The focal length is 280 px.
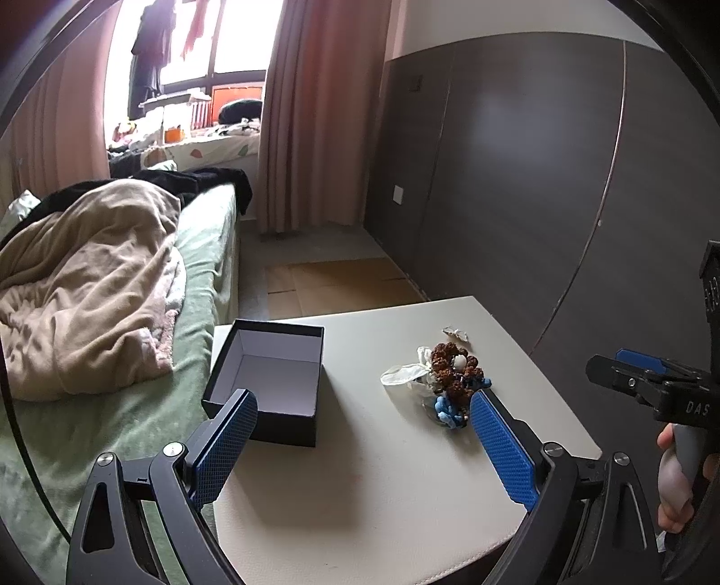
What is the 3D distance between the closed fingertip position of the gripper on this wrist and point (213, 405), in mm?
148

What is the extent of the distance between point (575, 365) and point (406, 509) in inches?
25.03

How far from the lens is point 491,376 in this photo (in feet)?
1.089

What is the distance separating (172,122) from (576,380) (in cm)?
277.1

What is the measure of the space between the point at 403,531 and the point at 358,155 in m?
1.638

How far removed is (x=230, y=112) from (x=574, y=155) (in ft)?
5.762

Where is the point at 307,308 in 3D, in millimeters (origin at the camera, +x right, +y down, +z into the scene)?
(-219, -14, 1096)

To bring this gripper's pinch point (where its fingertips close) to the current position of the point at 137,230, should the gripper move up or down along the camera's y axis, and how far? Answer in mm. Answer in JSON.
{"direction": "up", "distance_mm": 202}

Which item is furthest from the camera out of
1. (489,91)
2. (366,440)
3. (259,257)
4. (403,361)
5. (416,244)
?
(259,257)

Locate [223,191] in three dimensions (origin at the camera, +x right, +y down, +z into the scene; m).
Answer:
(-0.534, -0.467, 0.901)

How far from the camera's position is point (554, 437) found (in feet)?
0.837

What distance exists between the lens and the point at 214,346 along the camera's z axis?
0.320 m

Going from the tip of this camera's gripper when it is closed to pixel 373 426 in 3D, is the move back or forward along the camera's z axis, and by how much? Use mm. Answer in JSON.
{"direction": "forward", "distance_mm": 137}

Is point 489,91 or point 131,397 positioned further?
point 489,91

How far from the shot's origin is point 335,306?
3.696ft

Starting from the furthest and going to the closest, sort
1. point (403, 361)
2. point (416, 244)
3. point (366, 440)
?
point (416, 244) > point (403, 361) > point (366, 440)

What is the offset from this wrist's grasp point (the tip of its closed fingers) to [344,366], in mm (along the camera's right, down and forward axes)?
(-20, 30, 197)

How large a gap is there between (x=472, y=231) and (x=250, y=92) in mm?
2047

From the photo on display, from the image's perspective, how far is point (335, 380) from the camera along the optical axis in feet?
1.014

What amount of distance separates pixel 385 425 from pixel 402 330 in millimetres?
154

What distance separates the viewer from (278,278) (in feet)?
4.087

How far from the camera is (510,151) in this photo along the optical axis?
65.1cm

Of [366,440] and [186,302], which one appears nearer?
[366,440]

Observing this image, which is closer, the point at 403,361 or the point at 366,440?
the point at 366,440

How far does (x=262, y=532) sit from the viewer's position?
163 mm

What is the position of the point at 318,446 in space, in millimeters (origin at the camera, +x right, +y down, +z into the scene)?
(-41, 128, 241)

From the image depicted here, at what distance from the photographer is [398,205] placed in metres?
1.337
